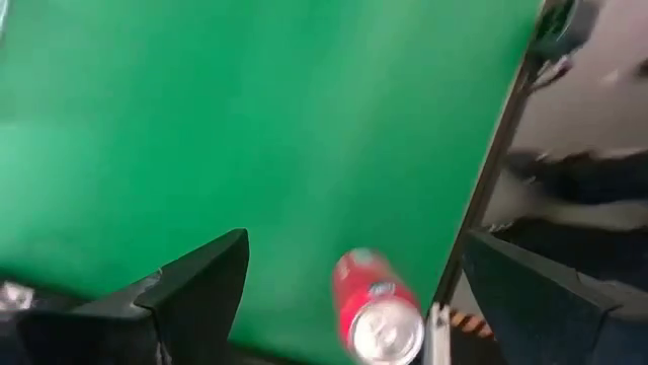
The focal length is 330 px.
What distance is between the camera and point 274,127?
34.0cm

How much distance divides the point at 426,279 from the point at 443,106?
0.615ft

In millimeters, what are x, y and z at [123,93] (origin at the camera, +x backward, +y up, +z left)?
(-330, 93, 207)

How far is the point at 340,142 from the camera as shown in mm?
345

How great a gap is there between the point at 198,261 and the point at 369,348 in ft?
0.635

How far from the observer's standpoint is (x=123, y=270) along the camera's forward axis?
1.132 ft

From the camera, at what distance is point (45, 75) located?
1.065 ft

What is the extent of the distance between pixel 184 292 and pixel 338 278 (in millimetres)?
258

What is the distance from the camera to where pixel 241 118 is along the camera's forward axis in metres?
0.337

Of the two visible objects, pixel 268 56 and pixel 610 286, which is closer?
pixel 610 286

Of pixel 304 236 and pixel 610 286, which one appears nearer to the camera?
pixel 610 286

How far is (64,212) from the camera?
0.337 meters

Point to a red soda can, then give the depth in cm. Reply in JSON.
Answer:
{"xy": [377, 310], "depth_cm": 23.2}

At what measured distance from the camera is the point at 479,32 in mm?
343

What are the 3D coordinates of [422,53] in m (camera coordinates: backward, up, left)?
(-0.341, 0.138, -0.100)

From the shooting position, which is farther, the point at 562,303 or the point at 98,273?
the point at 98,273

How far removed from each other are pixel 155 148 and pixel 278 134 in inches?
5.03

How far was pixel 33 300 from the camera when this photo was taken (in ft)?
1.046
